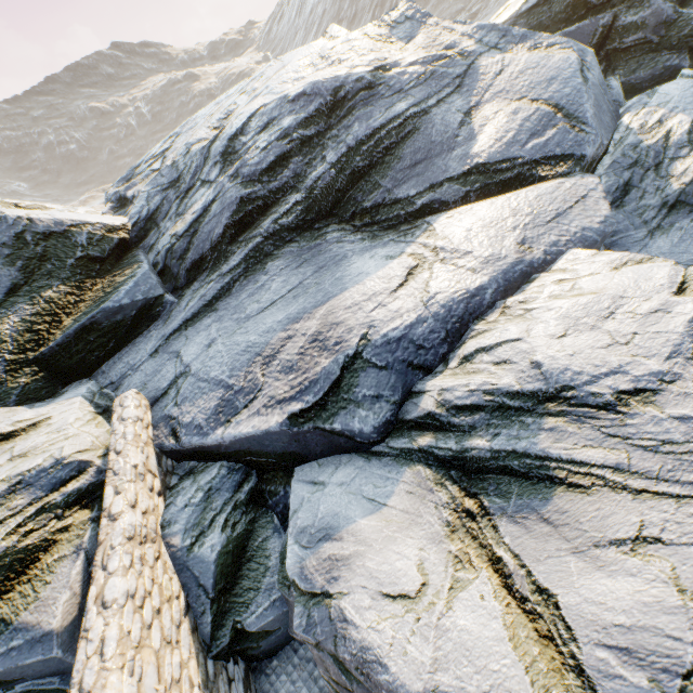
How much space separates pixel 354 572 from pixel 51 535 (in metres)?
4.44

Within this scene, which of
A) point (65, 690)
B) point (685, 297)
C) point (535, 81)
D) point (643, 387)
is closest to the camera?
point (643, 387)

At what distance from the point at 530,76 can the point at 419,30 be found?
4.68m

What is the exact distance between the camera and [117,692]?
10.7 ft

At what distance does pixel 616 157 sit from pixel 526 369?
7757 mm

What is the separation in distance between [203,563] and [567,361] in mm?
5754

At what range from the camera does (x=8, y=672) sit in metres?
4.01

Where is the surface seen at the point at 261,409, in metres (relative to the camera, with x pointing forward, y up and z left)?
(5.71, -1.04, 1.40)

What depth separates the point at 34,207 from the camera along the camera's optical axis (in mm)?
12164

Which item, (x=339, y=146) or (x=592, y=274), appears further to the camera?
(x=339, y=146)

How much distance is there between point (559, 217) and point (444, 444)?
4.68 meters

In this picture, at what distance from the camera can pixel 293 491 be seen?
572 cm

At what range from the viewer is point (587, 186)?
651 centimetres

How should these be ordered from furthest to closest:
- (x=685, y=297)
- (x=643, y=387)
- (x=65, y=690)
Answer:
(x=65, y=690), (x=685, y=297), (x=643, y=387)

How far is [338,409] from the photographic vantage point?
213 inches

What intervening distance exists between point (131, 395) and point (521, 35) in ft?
44.8

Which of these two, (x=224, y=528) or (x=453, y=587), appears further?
(x=224, y=528)

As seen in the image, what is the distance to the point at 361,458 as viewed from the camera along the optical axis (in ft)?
18.2

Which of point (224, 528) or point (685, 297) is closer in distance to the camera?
point (685, 297)

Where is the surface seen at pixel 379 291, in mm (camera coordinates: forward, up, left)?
(6523, 1029, -622)

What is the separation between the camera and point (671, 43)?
35.3ft

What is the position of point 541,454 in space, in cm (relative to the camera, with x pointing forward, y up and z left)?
(379, -118, -214)

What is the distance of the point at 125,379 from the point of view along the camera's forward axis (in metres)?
8.30
